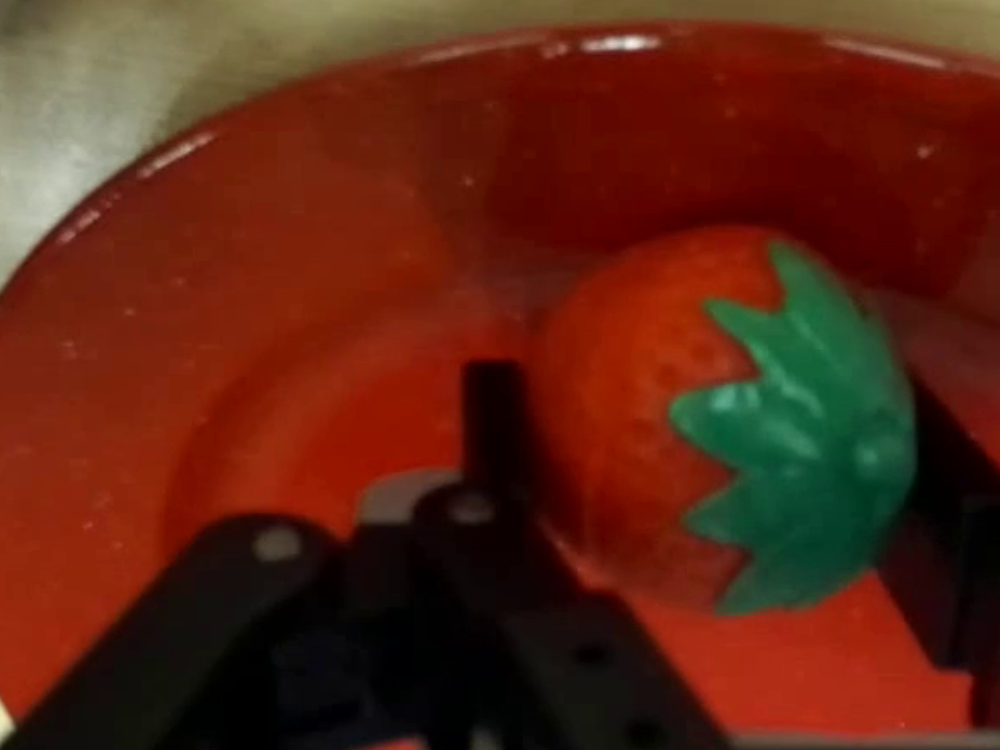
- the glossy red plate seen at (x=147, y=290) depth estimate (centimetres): 16.8
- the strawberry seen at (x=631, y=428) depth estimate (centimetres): 13.1
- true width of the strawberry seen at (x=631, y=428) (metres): 0.041
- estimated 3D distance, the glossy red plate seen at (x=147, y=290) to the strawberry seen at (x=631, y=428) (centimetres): 7.3
